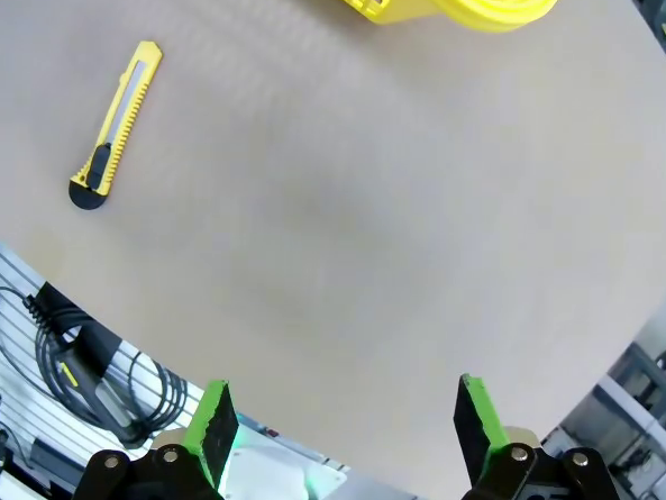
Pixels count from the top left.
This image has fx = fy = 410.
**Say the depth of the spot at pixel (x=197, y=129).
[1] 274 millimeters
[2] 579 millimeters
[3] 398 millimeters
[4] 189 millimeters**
[1]

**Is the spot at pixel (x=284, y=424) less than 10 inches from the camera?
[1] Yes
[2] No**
[2]

